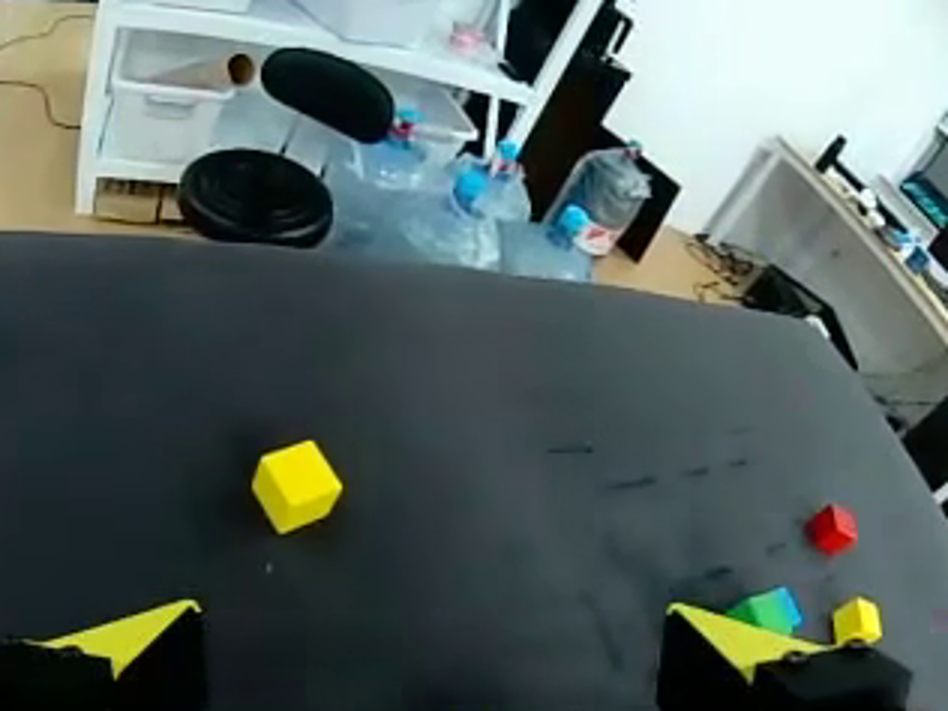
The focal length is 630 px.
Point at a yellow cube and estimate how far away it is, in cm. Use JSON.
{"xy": [298, 487], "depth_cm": 29.1}
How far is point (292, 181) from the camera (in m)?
1.217
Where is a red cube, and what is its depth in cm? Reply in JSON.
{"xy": [832, 532], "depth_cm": 45.9}
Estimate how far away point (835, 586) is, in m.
0.448
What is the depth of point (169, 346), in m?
0.349
